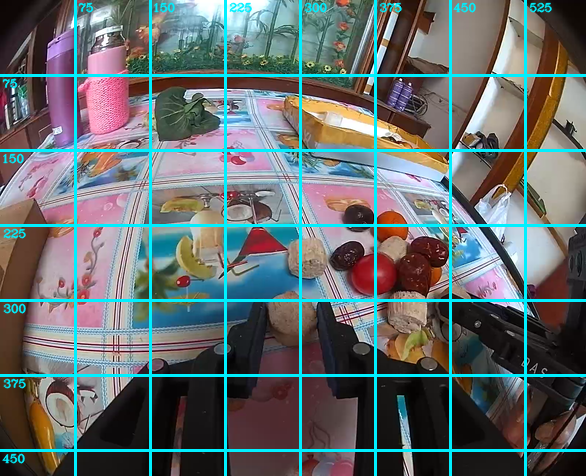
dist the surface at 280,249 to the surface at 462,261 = 9 in
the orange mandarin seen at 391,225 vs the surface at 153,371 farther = the orange mandarin seen at 391,225
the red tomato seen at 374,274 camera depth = 6 in
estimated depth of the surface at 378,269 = 6 in
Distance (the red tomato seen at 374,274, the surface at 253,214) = 4 in
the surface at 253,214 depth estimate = 7 in
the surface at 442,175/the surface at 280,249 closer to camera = the surface at 280,249
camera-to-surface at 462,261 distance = 9 in
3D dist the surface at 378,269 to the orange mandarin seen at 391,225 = 2 in
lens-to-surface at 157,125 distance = 9 in
